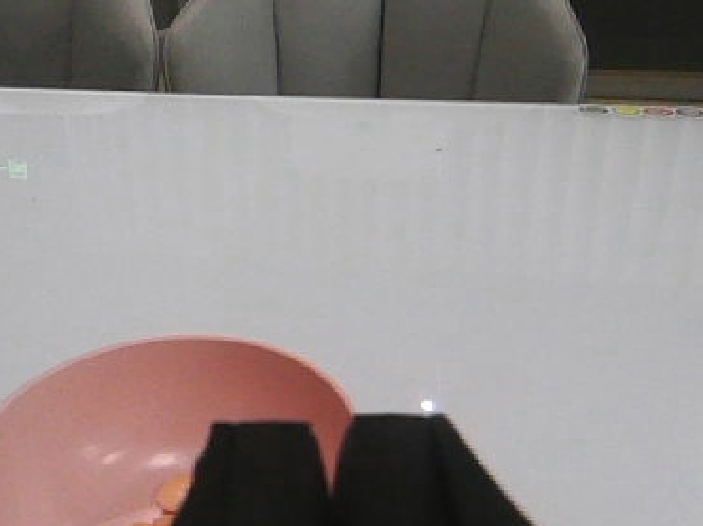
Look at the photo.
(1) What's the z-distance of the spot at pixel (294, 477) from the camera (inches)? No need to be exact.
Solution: 4 inches
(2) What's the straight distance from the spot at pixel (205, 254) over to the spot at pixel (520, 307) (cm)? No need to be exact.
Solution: 20 centimeters
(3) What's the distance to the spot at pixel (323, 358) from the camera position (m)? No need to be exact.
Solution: 0.49 meters
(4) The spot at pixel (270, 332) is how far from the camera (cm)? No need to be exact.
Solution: 51 centimeters
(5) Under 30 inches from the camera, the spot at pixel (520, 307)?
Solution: yes
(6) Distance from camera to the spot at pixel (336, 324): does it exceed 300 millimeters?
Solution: yes
